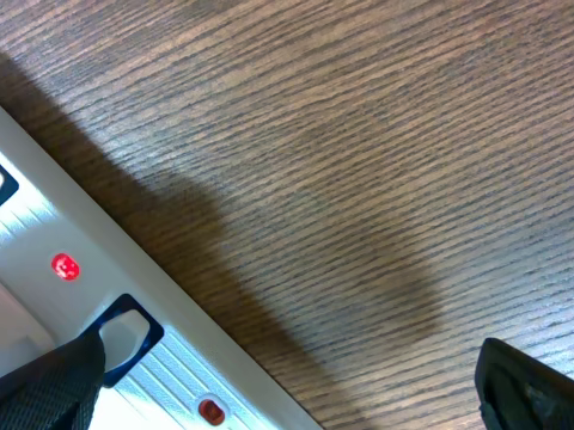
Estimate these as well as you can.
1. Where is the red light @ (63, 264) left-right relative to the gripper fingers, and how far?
left by 58 millimetres
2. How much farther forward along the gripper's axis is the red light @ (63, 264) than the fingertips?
13 millimetres
